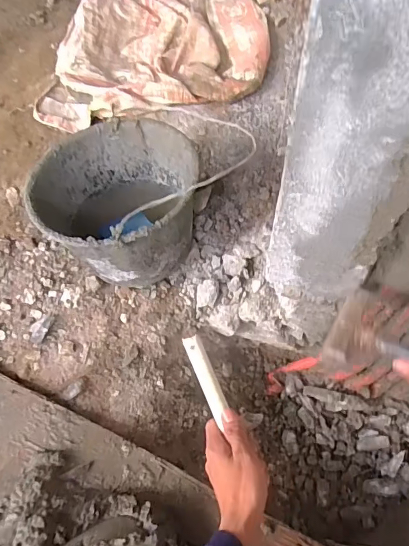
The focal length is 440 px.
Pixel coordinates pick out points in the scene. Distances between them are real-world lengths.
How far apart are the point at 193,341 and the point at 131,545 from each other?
0.262m

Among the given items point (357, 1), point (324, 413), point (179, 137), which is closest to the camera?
point (357, 1)

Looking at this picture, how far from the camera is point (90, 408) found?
2.215 ft

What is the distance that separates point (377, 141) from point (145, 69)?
2.430 feet

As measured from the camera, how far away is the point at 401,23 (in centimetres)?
27.1

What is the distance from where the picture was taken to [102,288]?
2.524 feet

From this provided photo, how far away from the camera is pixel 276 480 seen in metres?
0.714

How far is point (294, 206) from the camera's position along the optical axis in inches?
17.20

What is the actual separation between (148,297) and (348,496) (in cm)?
47.7

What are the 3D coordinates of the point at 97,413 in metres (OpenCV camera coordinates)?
(-0.166, 0.217, 0.671)

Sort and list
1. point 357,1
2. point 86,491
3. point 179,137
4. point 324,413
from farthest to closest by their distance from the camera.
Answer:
1. point 324,413
2. point 179,137
3. point 86,491
4. point 357,1

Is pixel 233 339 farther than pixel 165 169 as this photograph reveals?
Yes

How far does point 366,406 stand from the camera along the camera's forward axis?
781 mm

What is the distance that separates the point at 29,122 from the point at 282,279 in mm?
681

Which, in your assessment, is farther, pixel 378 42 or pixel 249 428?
pixel 249 428

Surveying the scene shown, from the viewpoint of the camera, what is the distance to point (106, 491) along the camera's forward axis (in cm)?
60.1

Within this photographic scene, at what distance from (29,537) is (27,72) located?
3.053 ft

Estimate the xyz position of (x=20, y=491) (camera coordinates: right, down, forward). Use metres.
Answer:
(-0.246, 0.292, 0.578)

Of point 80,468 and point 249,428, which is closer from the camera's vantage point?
point 80,468

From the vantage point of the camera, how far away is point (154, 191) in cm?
83.4

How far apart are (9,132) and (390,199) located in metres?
0.830

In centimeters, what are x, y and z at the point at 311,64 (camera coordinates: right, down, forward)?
(7.3, -14.1, 30.8)

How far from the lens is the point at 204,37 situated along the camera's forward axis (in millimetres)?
971
